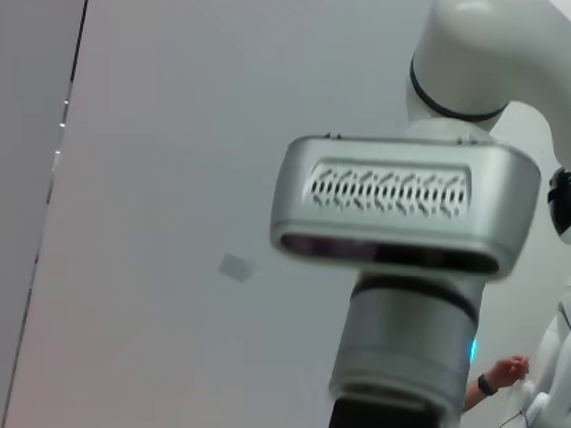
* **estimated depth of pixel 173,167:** 82cm
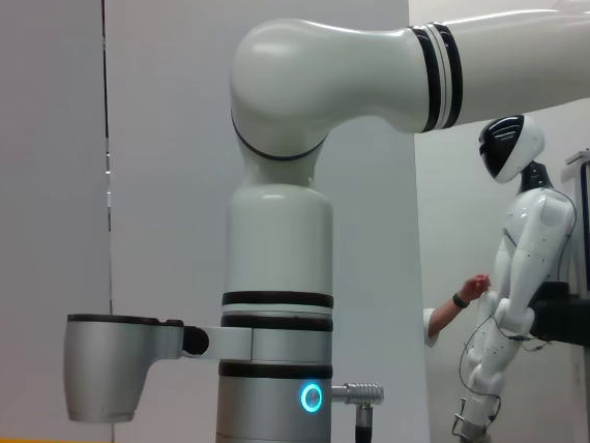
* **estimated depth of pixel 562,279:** 194cm
